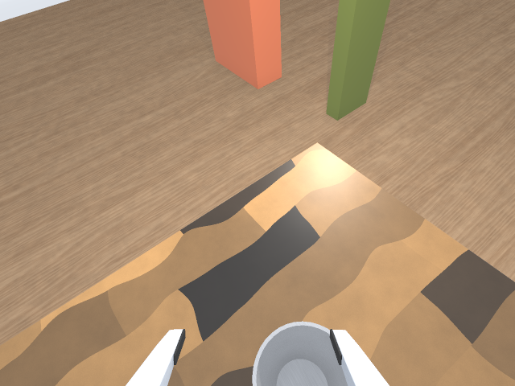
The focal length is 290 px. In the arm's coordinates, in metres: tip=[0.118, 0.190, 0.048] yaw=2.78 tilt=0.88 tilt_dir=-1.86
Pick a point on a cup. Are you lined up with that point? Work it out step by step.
Cup: at (298, 358)
Spot straight below the gripper: (268, 361)
Offset right in the picture ≈ 0.026 m
Offset up in the picture ≈ 0.010 m
Picture right, in the arm's axes = (cos(yaw), sin(yaw)) = (cos(2.78), sin(2.78)) = (-0.935, 0.354)
Picture up, in the arm's axes = (-sin(yaw), cos(yaw)) = (-0.354, -0.935)
Move = offset right × picture right + offset up × picture up = 0.026 × (-0.935, 0.354) + 0.010 × (-0.354, -0.935) = (-0.028, 0.000) m
Target = tip + move = (0.118, 0.190) + (-0.028, 0.000) = (0.090, 0.190) m
Length of the move = √((-0.028)² + 0.000²) = 0.028 m
Lined up (within 0.02 m)? 0.028 ≥ 0.02, so no
